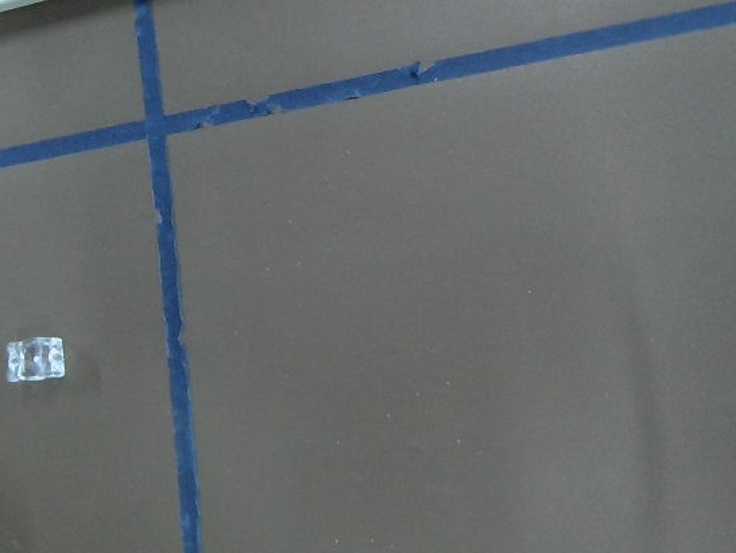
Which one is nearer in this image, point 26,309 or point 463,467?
point 463,467

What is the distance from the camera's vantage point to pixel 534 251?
27.2 centimetres

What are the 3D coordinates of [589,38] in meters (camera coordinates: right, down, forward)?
(0.099, -0.106, 0.275)

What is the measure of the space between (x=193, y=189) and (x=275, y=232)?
1.85 inches

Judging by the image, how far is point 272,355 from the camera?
0.288 metres

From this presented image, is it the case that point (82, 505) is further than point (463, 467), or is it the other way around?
point (82, 505)

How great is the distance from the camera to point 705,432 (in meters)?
0.257

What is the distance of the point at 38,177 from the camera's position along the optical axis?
313 mm

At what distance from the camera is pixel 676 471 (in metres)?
0.258

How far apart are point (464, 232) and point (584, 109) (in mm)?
75

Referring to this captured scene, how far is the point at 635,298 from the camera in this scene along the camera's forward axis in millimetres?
265

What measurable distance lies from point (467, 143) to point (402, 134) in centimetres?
3.0

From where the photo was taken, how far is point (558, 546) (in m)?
0.263

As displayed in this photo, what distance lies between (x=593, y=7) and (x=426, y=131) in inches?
3.62

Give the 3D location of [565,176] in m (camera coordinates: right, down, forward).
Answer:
(0.086, -0.044, 0.272)

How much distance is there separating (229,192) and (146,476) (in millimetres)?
139

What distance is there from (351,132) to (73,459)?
204 millimetres

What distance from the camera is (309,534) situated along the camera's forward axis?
0.916 feet

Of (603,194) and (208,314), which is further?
(208,314)

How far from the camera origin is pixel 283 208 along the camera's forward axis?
292 millimetres

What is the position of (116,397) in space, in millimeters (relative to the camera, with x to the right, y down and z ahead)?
(-120, 57, 298)
